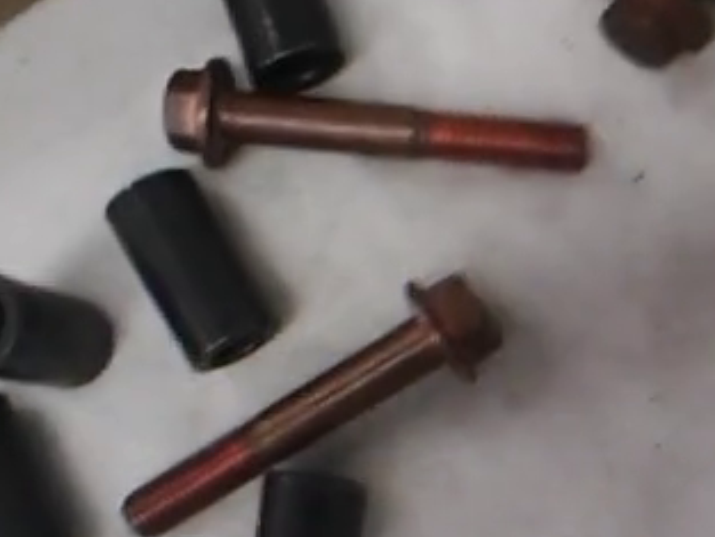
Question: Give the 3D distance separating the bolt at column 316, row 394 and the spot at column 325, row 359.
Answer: Around 1.2 cm

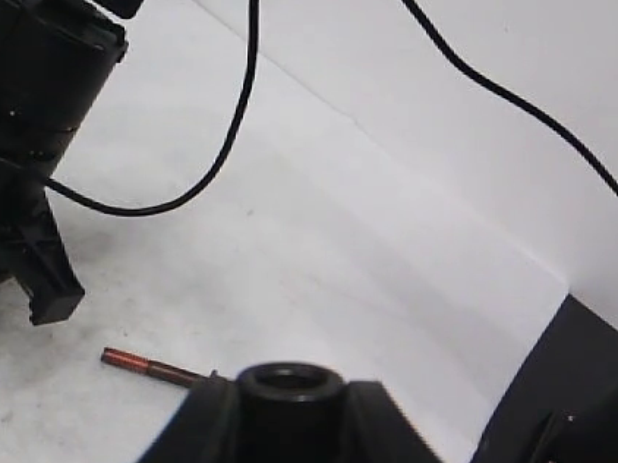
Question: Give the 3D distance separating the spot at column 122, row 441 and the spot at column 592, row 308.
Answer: Around 54.3 cm

